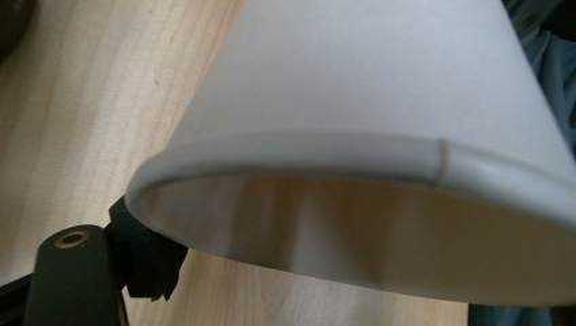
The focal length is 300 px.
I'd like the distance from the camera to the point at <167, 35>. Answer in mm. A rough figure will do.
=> 154
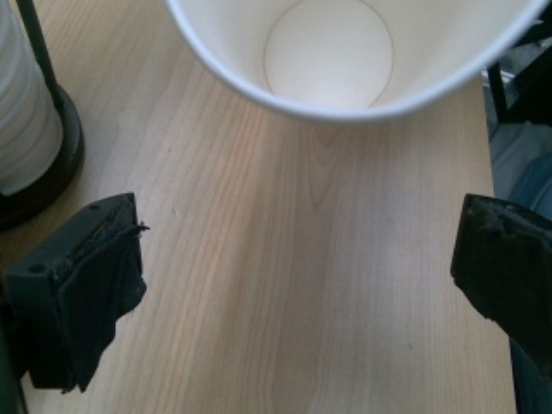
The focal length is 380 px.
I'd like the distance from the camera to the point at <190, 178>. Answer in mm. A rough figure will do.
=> 219
